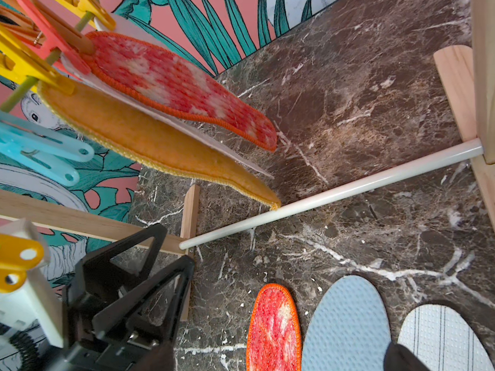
| distance from fingertips to the yellow peg near (x=81, y=3) (centimetres) | 28 |
| fingertips to the orange-edged insole near (x=275, y=333) (centimetres) | 21 |
